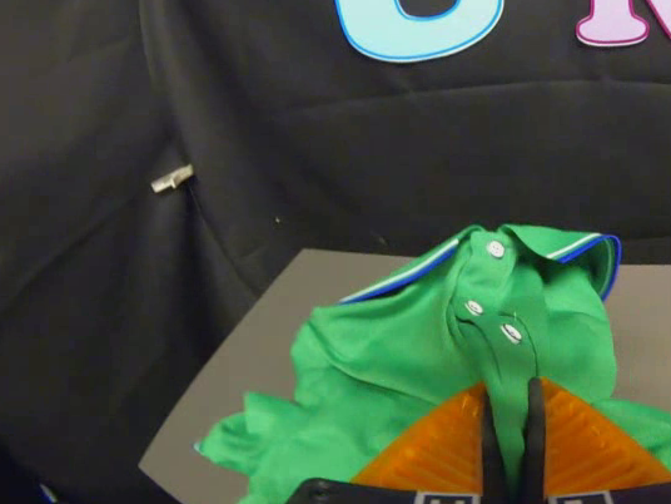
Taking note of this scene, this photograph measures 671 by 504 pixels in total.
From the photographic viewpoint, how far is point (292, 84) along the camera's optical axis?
0.80m

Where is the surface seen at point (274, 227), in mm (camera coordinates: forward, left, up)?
(1124, 170, 71)

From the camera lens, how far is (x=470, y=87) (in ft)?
2.10

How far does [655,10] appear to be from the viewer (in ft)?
1.26

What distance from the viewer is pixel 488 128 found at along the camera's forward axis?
67.6 cm

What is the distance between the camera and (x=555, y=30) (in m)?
0.50

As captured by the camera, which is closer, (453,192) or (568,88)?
(568,88)

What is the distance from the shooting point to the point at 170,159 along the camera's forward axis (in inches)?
38.79

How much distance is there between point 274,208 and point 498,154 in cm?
61.0

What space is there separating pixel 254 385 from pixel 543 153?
64.4 cm

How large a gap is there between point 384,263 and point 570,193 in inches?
19.16

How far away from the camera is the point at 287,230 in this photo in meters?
1.13

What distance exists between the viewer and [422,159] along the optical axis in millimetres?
787

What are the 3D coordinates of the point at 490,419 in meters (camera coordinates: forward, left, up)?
(0.113, -0.043, -0.061)

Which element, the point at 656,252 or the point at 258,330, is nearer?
the point at 258,330

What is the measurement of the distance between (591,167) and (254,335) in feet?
2.12
